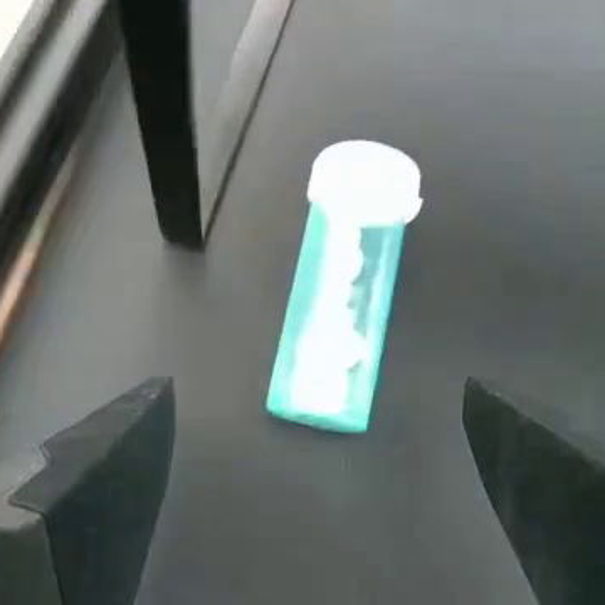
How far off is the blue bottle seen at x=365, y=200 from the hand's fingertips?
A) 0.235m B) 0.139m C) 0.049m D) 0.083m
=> C
